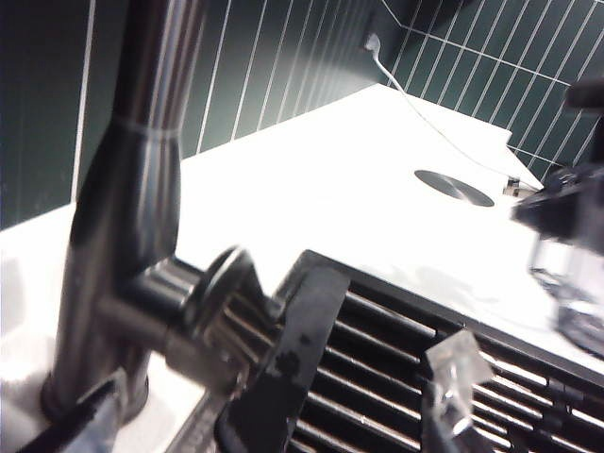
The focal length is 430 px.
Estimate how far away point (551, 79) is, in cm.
169.2
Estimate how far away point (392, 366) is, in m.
0.39
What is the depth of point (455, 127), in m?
1.65
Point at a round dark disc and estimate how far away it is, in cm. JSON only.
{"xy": [453, 187], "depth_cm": 86.3}
